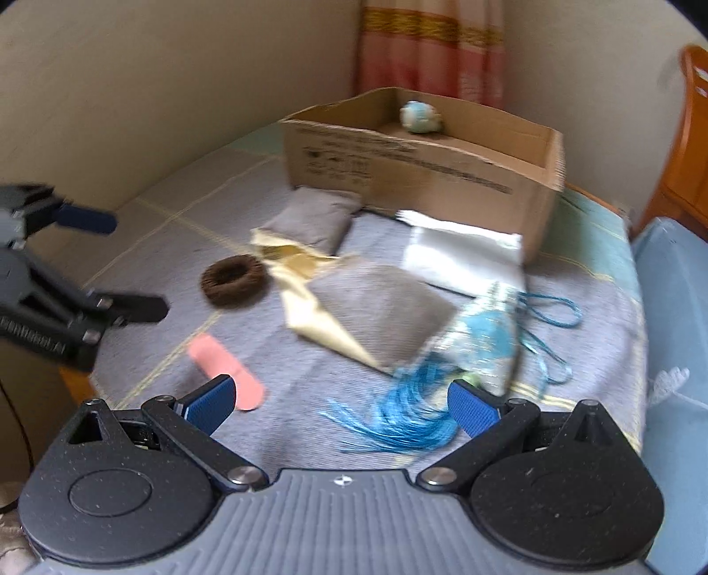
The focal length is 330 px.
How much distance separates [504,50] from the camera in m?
0.71

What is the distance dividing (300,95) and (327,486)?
26.04 inches

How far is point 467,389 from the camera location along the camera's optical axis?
0.12 meters

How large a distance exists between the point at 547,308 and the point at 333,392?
0.571 ft

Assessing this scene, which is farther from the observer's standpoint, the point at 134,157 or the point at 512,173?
the point at 134,157

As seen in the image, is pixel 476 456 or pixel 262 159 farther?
pixel 262 159

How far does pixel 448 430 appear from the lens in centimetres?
16.3

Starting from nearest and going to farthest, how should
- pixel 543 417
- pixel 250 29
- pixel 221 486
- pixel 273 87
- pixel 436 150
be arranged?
pixel 221 486
pixel 543 417
pixel 436 150
pixel 250 29
pixel 273 87

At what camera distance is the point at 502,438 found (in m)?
0.07

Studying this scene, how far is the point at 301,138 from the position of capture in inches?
10.95

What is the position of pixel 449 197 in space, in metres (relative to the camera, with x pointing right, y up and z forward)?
(0.083, 0.085, 0.243)

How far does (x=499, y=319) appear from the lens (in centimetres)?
18.6

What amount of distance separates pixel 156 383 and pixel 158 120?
347mm

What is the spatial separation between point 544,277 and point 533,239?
0.04 metres

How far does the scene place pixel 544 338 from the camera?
20.3 cm

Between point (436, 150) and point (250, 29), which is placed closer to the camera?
point (436, 150)

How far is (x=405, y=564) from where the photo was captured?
1.40 inches

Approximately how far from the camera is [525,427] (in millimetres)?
72

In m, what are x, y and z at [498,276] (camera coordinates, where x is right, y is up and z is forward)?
(0.118, 0.022, 0.234)

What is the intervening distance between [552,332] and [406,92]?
39.6cm

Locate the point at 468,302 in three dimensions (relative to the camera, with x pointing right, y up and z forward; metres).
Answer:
(0.089, 0.002, 0.226)

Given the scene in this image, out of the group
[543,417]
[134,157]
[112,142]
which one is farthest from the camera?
[134,157]

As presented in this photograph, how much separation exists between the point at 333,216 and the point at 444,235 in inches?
3.68
